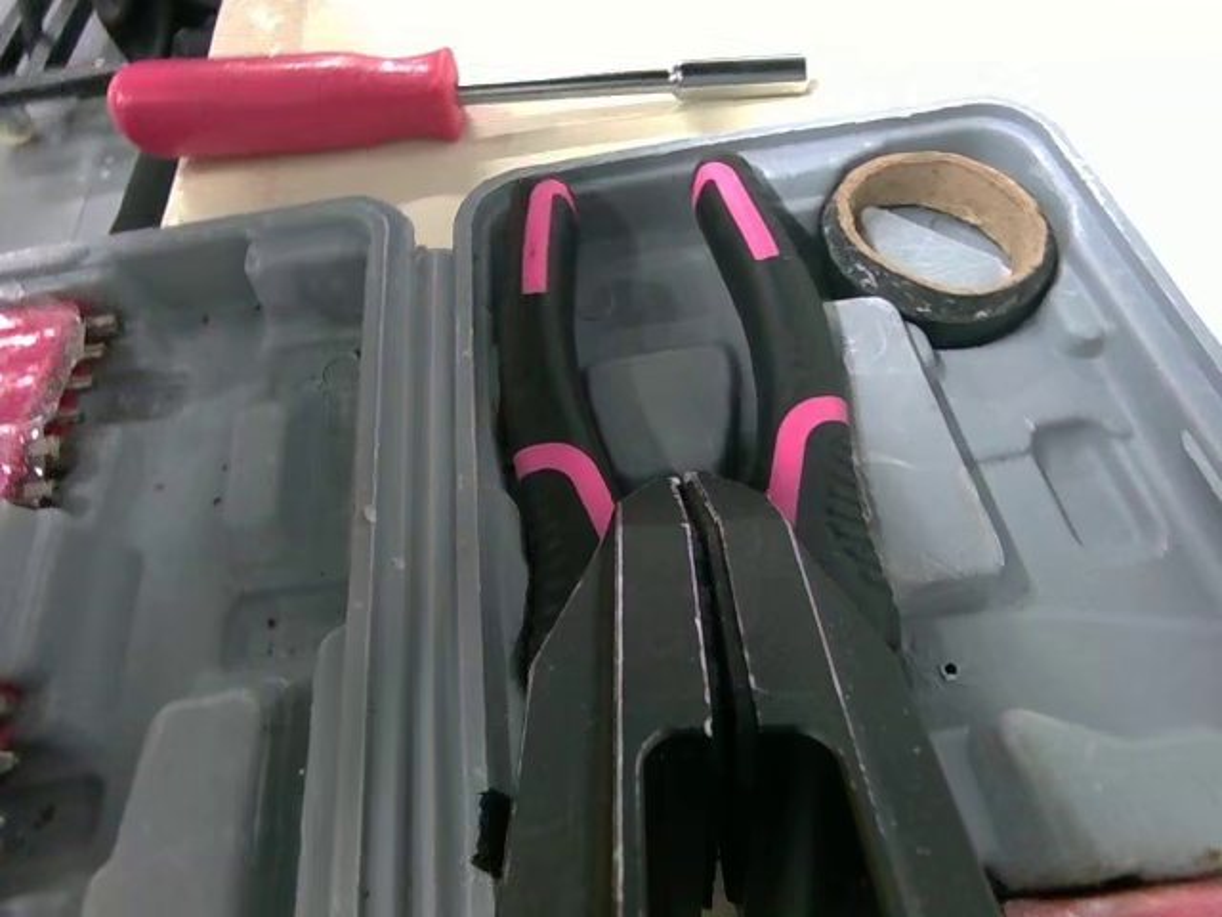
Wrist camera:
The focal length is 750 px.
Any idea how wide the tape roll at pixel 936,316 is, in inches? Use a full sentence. The tape roll at pixel 936,316 is approximately 1.6 inches in width.
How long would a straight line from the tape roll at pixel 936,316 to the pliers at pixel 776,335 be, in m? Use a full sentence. From the tape roll at pixel 936,316 to the pliers at pixel 776,335 it is 0.030 meters.
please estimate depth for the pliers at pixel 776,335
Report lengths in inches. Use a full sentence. The pliers at pixel 776,335 has a depth from the camera of 4.7 inches.
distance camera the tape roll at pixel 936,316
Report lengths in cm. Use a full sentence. In this image, the depth of the tape roll at pixel 936,316 is roughly 12.6 centimeters.
